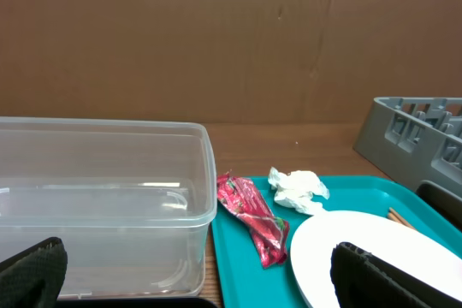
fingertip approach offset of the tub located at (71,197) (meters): 0.24
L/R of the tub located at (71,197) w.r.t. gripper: left
